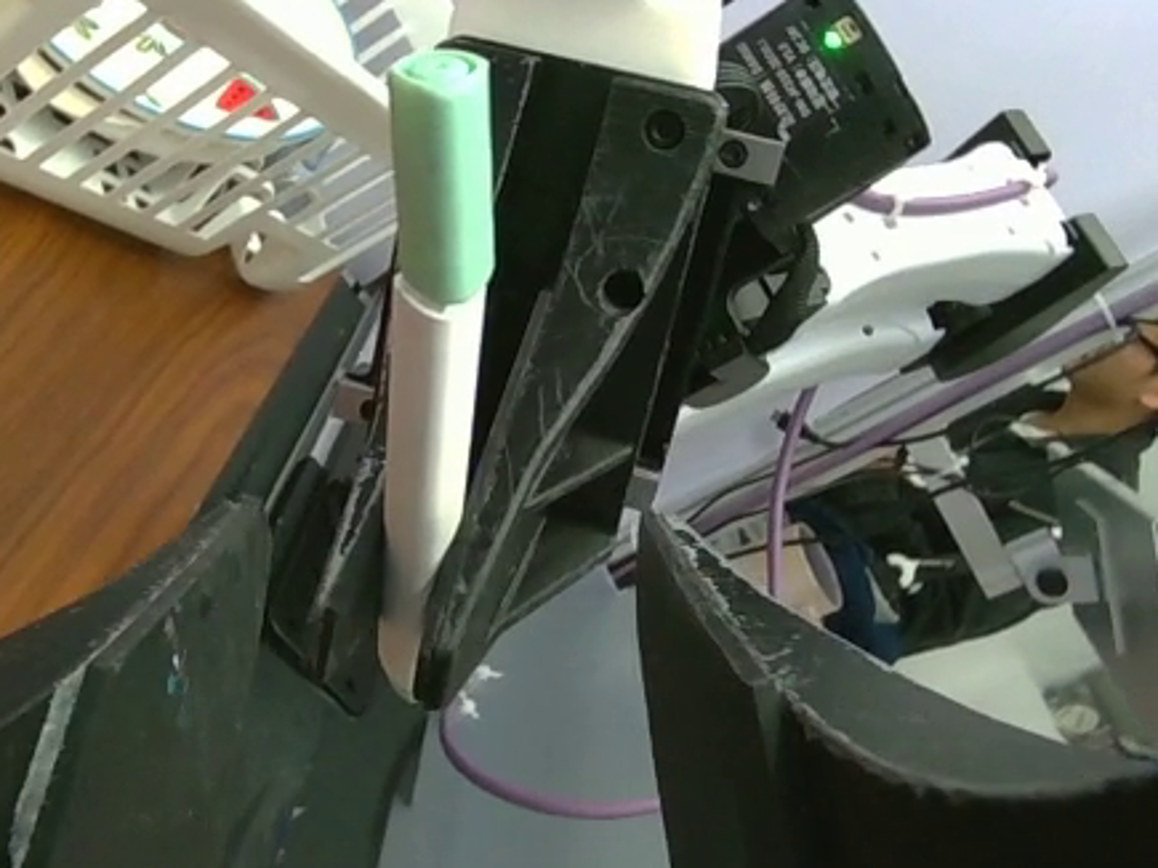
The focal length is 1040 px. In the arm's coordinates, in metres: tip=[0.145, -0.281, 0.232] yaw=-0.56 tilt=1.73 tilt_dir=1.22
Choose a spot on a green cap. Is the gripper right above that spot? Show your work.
Green cap: at (443, 113)
Going straight down, the gripper lands: left of the picture
Offset right in the picture ≈ -0.047 m (as if seen from straight overhead; perspective puts the point's pixel right of the landing spot)
Offset up in the picture ≈ 0.004 m
Picture right, in the arm's axes = (cos(yaw), sin(yaw)) = (cos(-0.56), sin(-0.56)) = (0.847, -0.531)
Picture up, in the arm's axes = (-sin(yaw), cos(yaw)) = (0.531, 0.847)
Move = offset right × picture right + offset up × picture up = -0.047 × (0.847, -0.531) + 0.004 × (0.531, 0.847) = (-0.038, 0.028) m
New position = tip + move = (0.145, -0.281) + (-0.038, 0.028) = (0.107, -0.253) m
Length of the move = √((-0.038)² + 0.028²) = 0.047 m
Lined up (within 0.02 m)? 0.047 ≥ 0.02, so no
